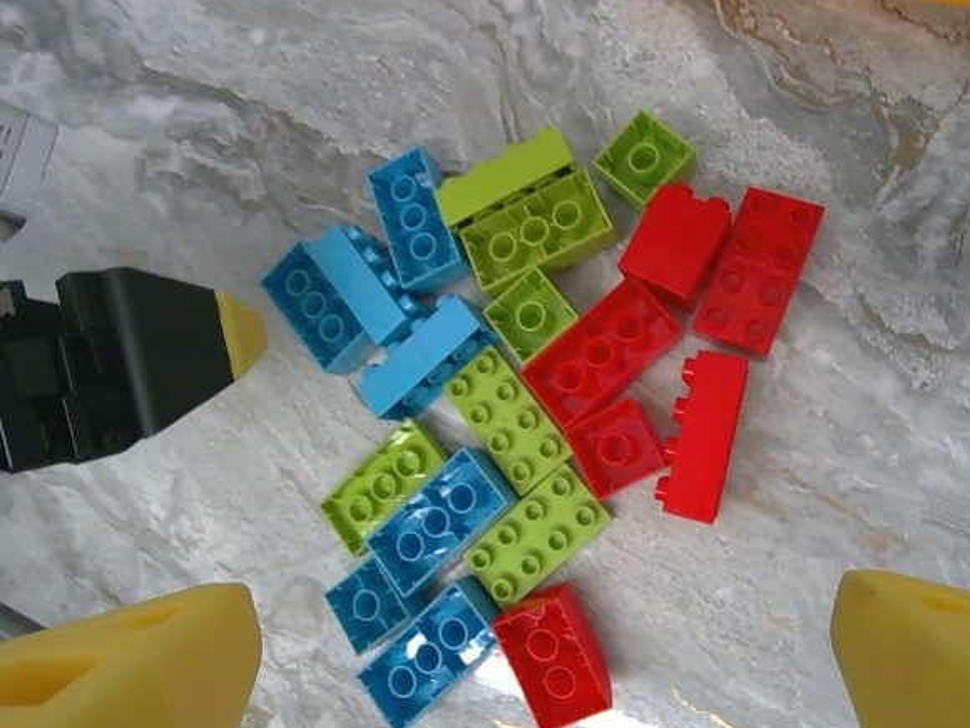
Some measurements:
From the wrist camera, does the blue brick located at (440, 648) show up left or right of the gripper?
Left
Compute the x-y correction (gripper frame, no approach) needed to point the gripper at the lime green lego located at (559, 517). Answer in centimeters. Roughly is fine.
Right by 1 cm and down by 11 cm
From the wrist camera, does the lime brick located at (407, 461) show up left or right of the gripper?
Left
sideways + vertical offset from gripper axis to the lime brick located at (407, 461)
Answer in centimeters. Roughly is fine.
Left by 6 cm and down by 10 cm
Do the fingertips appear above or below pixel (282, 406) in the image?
Below
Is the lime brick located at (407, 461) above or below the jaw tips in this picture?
Above
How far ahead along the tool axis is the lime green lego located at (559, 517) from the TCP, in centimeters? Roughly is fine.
16 cm
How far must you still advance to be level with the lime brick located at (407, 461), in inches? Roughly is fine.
7 in
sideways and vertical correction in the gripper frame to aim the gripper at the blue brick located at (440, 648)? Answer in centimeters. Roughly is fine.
Left by 4 cm and down by 16 cm
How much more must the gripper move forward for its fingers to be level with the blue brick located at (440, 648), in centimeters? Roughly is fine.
13 cm
